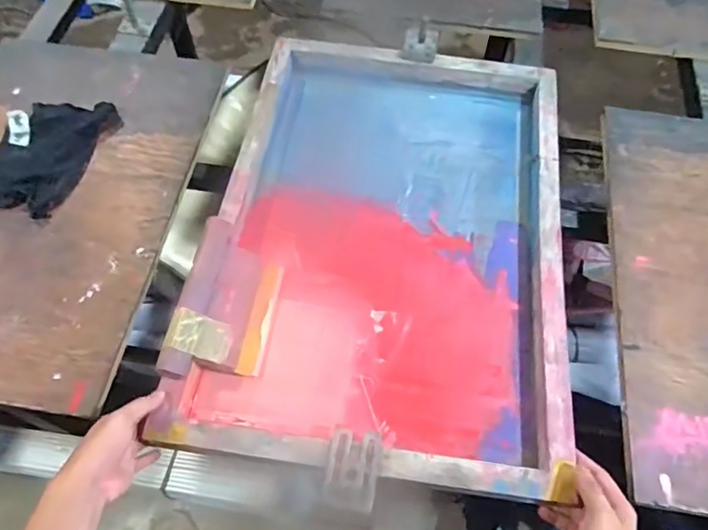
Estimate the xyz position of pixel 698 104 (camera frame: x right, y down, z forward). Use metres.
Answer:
(0.586, -0.273, 0.915)

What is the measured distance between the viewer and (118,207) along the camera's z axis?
2.592 ft

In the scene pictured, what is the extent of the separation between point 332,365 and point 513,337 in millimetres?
231

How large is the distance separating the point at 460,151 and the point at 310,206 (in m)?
0.25

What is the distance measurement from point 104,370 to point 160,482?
794 mm

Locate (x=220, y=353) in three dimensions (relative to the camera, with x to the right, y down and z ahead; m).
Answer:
(-0.153, 0.101, 0.617)

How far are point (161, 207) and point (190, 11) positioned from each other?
2.07m

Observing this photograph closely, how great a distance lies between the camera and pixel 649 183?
79.5 centimetres

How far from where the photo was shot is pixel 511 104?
88.4cm

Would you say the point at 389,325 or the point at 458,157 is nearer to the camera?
the point at 389,325

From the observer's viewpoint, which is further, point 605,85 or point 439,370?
point 605,85

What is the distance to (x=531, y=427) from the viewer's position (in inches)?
24.09

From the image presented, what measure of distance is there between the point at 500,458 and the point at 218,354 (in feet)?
1.12

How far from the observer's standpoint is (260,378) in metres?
0.64

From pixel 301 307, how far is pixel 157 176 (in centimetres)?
33.3

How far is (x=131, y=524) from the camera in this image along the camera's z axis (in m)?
1.38

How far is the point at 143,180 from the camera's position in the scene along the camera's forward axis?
823 mm

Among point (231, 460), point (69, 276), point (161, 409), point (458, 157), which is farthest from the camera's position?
point (231, 460)

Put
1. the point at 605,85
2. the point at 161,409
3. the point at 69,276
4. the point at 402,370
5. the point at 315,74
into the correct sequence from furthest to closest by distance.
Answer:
the point at 605,85 > the point at 315,74 > the point at 69,276 > the point at 402,370 > the point at 161,409

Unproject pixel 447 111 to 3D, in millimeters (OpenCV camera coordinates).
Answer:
(151, -247, 871)

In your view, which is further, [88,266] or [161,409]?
[88,266]

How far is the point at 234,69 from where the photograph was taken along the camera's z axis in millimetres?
2116

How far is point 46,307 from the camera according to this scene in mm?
699
